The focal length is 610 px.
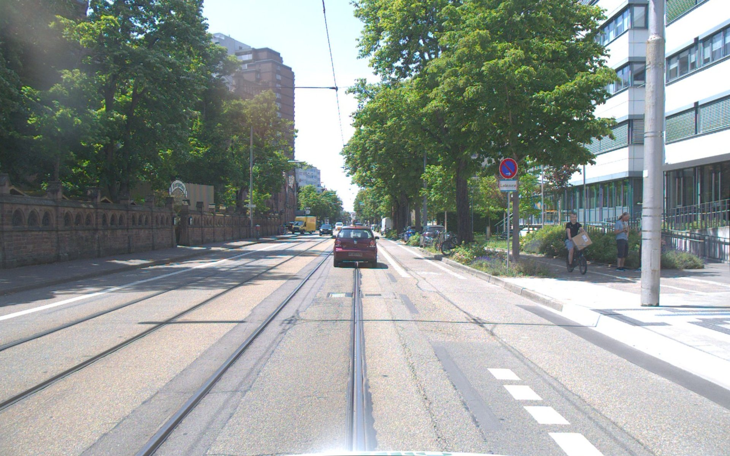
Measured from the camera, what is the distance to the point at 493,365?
22.1 feet

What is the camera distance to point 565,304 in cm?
1176

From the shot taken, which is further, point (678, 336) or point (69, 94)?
point (69, 94)

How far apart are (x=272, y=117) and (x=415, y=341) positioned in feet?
209

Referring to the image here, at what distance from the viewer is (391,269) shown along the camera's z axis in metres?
20.8

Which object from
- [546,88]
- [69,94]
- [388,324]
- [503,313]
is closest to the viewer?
[388,324]

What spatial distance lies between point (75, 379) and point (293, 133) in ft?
216

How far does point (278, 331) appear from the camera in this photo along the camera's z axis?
8.83m

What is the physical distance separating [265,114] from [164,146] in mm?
32226

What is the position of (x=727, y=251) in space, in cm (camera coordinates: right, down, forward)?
(1232, 90, 2123)

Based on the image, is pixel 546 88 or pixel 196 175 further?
pixel 196 175

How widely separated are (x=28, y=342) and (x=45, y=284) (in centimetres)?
952

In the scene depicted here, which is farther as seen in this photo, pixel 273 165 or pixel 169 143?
pixel 273 165

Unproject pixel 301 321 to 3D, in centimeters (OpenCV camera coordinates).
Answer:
(-109, 147, 970)

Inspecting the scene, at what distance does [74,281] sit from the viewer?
18.2 m

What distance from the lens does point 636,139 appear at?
34.4m

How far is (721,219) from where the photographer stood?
24878 millimetres

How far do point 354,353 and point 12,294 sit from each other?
11421 millimetres

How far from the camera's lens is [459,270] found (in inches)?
858

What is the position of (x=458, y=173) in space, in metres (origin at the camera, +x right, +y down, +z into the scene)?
(4.03, -2.22, 28.25)

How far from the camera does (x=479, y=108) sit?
66.9 ft

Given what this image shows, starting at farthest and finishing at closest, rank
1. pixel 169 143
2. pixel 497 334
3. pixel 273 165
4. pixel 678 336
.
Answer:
pixel 273 165 → pixel 169 143 → pixel 497 334 → pixel 678 336

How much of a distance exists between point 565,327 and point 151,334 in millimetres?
6255
